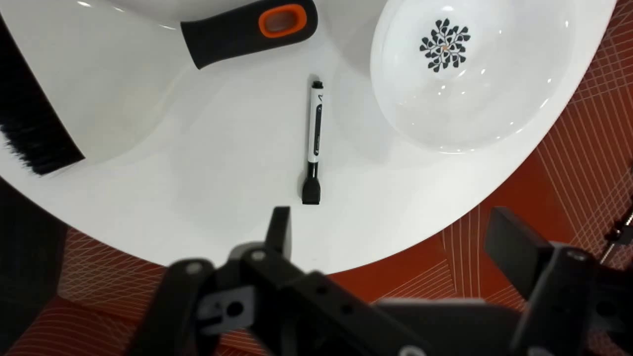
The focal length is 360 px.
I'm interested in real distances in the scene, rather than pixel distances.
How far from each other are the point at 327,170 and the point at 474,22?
0.181 metres

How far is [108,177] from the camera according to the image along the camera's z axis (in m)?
0.349

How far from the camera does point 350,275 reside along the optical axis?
77.8 cm

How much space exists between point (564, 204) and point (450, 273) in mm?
263

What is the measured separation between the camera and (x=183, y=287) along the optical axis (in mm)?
98

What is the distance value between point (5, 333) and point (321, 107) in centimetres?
172.7

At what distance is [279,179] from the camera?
364 mm

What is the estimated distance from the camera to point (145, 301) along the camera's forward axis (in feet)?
2.486

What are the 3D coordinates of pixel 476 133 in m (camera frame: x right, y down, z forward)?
(0.135, -0.039, 0.313)

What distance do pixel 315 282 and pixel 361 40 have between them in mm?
260

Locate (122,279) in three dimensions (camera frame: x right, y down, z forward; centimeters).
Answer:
(-39.2, 20.0, 72.5)

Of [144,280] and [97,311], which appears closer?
[144,280]

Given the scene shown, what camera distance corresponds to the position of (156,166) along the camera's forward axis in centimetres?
34.7

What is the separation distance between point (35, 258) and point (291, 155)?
1.316 meters

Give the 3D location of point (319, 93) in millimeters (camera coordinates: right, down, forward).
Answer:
(0, -77, 323)

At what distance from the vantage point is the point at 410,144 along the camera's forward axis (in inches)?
14.07

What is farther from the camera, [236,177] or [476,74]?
[236,177]

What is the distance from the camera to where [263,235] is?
1.290ft

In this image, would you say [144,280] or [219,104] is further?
[144,280]

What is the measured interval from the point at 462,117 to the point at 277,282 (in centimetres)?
27.9

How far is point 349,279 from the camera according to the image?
0.782 m

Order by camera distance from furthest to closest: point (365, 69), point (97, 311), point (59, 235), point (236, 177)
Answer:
point (59, 235) → point (97, 311) → point (236, 177) → point (365, 69)

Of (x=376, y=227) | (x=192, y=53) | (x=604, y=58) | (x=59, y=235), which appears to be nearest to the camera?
(x=192, y=53)
